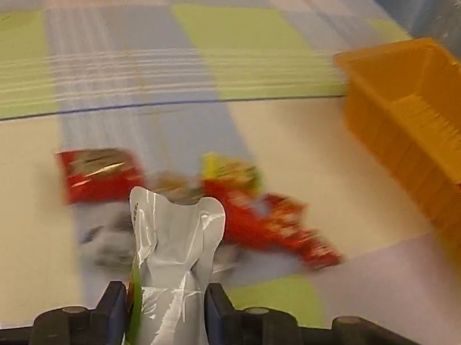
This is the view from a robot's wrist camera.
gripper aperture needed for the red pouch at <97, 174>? approx. 3.5 centimetres
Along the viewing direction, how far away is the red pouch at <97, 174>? approx. 26.6 centimetres
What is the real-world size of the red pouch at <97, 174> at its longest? approx. 5.1 centimetres
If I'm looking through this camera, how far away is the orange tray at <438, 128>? approx. 40.8 centimetres
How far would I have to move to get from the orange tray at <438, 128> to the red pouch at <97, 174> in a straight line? approx. 38.4 centimetres
